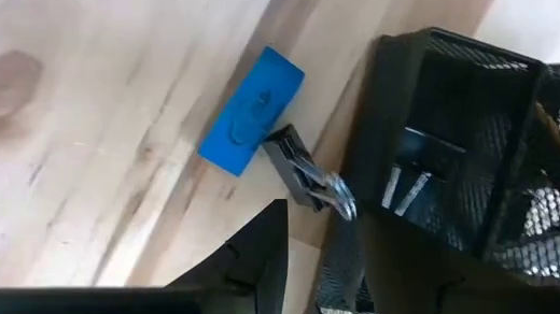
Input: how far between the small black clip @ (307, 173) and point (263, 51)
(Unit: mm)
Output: About 50 millimetres
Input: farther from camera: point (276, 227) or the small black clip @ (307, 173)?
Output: The small black clip @ (307, 173)
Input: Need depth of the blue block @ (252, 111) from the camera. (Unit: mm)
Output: About 134 millimetres
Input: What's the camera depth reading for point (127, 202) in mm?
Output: About 137 millimetres
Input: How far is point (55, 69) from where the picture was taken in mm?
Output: About 122 millimetres
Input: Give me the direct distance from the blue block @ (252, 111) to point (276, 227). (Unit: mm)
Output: About 62 millimetres
